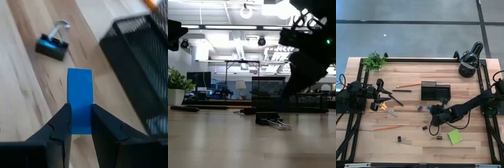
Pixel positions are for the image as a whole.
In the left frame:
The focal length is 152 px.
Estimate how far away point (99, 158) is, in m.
0.082
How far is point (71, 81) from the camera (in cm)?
11.3
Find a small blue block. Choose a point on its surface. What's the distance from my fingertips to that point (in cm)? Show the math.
Where the fingertips would meet: pixel (82, 109), depth ~ 10.9 cm
Small blue block: pixel (80, 88), depth ~ 11.0 cm
Forward = object depth - fingertip depth = 11.0 - 10.9 = 0.1 cm
Right of the fingertips ~ -0.2 cm
Down from the fingertips ~ -1.5 cm
Straight-line distance = sqrt(forward**2 + right**2 + down**2) = sqrt(0.1**2 + (-0.2)**2 + (-1.5)**2) = 1.5 cm
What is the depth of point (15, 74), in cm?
14.8
